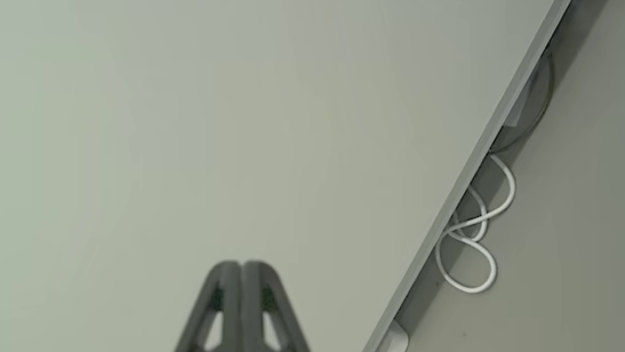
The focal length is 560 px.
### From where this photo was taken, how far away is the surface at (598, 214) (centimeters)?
68.0

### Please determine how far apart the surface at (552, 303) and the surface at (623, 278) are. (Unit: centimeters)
10.0

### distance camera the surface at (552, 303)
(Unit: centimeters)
69.8

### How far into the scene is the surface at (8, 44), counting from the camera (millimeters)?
632

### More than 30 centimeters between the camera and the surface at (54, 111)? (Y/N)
Y.

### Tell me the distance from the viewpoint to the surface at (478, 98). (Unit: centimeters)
77.5

